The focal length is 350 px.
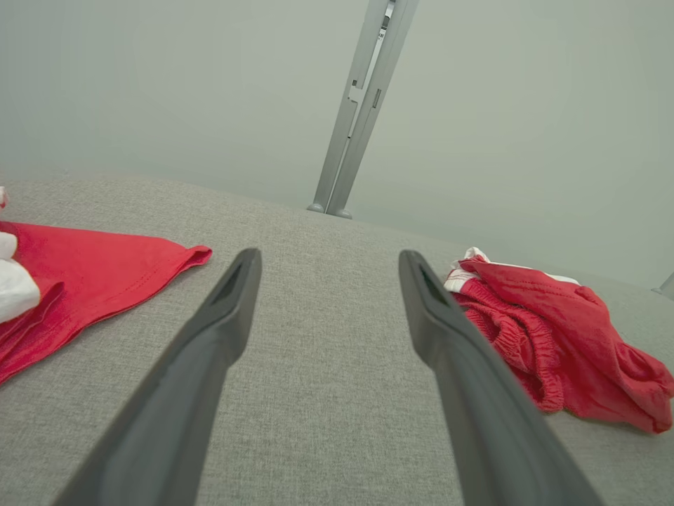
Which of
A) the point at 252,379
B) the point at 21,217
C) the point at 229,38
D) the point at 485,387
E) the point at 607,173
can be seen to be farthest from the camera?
the point at 607,173

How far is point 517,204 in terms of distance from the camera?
805mm

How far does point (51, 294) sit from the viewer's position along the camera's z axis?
0.20 meters

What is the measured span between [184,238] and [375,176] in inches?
20.03

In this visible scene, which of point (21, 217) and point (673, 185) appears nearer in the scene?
point (21, 217)

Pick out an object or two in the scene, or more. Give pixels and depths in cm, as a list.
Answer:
- shirt (11, 295): 16.7 cm
- shorts (558, 337): 26.7 cm

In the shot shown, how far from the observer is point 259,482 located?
174mm

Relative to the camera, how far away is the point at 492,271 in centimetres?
30.1

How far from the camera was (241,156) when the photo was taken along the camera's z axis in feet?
2.25

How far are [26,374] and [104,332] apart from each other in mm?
43

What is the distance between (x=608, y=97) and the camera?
0.69m

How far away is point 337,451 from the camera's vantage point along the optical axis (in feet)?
0.65

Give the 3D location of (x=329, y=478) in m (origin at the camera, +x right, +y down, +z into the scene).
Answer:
(-0.004, 0.120, 0.185)

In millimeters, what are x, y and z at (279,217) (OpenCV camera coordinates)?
(-69, -43, 403)

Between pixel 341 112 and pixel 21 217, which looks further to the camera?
pixel 341 112

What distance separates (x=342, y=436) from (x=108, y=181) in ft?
1.18

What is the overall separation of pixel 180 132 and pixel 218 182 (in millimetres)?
121

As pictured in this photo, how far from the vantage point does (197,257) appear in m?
0.28
